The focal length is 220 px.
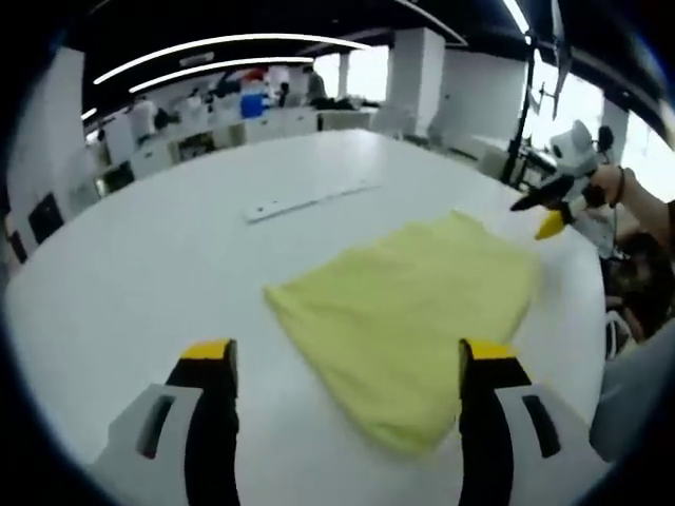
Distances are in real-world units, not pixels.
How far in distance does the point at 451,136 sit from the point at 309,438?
4.799 meters

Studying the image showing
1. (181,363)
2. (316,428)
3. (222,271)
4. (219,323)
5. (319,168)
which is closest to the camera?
(181,363)

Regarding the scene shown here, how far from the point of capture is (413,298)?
0.226 meters

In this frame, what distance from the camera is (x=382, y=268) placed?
26.1 centimetres

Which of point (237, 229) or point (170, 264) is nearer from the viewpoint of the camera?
point (170, 264)

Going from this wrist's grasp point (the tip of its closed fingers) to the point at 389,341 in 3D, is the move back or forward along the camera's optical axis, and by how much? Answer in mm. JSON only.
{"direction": "forward", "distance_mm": 62}

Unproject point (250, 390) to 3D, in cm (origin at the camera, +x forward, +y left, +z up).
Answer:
(14.4, 7.8, -11.6)

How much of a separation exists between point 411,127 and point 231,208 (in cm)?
366.3

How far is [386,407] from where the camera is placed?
0.139 m

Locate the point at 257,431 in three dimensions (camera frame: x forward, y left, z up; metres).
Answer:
(0.117, 0.067, -0.139)

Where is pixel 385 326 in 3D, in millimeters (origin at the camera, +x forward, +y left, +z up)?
(198, -37, -73)

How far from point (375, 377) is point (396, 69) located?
16.623ft

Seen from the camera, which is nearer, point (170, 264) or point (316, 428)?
point (316, 428)

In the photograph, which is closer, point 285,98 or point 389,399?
point 389,399

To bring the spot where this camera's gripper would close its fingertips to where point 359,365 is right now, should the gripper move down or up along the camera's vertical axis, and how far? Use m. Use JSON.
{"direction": "down", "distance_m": 0.045}

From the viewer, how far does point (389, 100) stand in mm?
3915

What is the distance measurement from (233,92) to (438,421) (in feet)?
20.700

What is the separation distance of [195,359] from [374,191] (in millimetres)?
423

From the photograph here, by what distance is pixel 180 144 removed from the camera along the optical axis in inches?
123.30

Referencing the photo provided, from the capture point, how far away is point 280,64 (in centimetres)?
426.6

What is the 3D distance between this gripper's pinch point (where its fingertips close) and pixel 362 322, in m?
0.081

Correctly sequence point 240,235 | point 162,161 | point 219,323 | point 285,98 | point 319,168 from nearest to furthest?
1. point 219,323
2. point 240,235
3. point 319,168
4. point 162,161
5. point 285,98

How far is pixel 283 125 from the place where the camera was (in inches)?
76.70

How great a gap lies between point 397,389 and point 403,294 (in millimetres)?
104

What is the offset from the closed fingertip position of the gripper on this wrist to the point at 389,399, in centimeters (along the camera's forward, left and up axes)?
(2.0, -3.7, -6.7)

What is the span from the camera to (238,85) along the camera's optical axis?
4.048 m

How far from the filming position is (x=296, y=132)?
6.847ft
